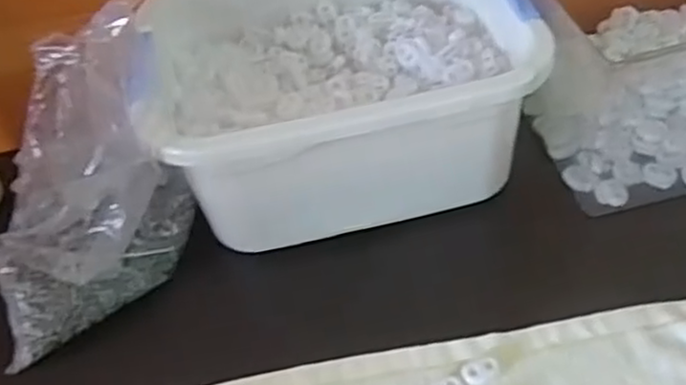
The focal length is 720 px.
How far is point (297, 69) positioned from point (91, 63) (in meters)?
0.142

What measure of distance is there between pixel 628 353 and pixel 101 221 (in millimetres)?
309

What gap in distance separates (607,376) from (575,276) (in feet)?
0.350

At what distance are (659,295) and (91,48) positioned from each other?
394 mm

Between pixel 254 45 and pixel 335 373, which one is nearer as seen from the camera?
pixel 335 373

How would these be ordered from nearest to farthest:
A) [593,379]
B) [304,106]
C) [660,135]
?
[593,379] < [304,106] < [660,135]

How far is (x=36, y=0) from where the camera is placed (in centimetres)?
59.3

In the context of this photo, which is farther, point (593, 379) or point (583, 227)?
point (583, 227)

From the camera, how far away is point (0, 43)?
0.587 meters

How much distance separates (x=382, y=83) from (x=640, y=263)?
8.29 inches

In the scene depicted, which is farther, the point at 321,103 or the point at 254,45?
the point at 254,45

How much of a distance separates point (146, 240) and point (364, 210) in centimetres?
14.3

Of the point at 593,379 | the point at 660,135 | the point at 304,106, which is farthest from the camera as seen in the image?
the point at 660,135

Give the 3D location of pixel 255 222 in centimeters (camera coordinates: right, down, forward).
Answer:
(-5.5, 1.9, 46.3)

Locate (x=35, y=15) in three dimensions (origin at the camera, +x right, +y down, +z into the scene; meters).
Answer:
(-0.253, -0.146, 0.600)

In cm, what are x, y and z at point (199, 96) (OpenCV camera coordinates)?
(-9.5, -6.4, 48.1)

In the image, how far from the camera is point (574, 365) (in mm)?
403

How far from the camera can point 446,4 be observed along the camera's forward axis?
54.1cm

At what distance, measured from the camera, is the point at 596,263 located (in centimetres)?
48.6

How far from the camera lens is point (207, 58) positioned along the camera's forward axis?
52.0 cm

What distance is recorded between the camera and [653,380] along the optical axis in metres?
0.391

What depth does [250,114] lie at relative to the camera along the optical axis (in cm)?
43.5

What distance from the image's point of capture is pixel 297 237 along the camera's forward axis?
47.8 cm
